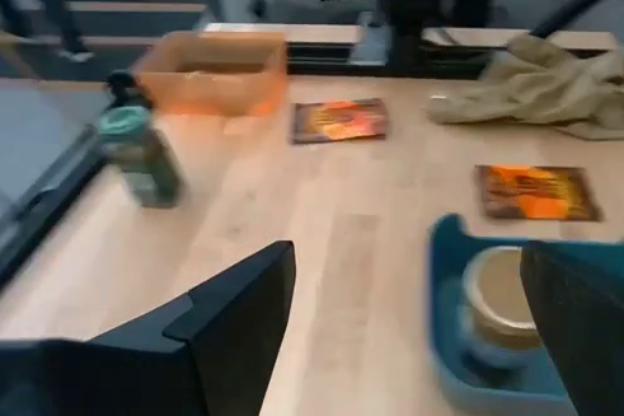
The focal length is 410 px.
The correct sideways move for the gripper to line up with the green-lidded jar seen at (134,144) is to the left.
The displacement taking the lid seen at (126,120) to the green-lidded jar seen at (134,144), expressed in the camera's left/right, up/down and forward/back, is 0.006 metres right, 0.023 metres down and 0.002 metres forward.
